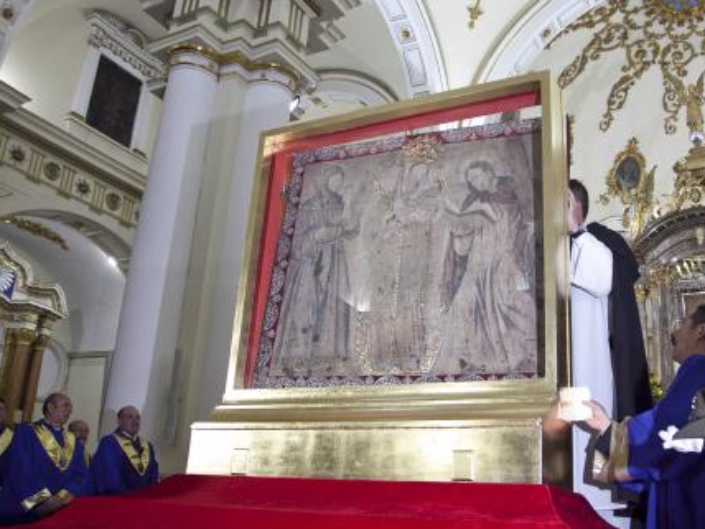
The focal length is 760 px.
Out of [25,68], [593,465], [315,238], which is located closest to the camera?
[593,465]

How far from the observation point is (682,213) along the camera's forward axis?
13.5m

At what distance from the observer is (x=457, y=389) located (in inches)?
87.7

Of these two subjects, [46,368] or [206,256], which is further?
[46,368]

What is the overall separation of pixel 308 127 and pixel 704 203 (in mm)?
12718

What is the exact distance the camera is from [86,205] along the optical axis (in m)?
12.4

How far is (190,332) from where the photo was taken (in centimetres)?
475

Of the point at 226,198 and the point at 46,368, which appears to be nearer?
the point at 226,198

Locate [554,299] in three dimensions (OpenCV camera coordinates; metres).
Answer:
(0.58, 0.10, 2.15)

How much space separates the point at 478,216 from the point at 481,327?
0.37 metres

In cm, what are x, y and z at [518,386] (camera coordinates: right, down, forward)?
(47, 35, 213)

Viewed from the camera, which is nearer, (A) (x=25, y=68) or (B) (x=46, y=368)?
(A) (x=25, y=68)

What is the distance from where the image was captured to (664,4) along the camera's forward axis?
12.0 meters

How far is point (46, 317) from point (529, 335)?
13841 millimetres

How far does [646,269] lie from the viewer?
13880 millimetres

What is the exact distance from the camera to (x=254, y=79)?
5.24 m

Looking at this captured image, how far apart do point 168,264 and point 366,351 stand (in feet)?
8.35

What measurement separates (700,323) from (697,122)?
12.6 m

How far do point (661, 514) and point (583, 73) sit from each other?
12.2 metres

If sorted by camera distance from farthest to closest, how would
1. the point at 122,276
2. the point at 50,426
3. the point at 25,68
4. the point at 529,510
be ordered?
the point at 122,276 > the point at 25,68 > the point at 50,426 > the point at 529,510

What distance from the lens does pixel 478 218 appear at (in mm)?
2436

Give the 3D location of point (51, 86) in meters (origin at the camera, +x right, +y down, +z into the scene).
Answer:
(-4.73, -2.81, 12.29)

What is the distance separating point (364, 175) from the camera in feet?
8.93
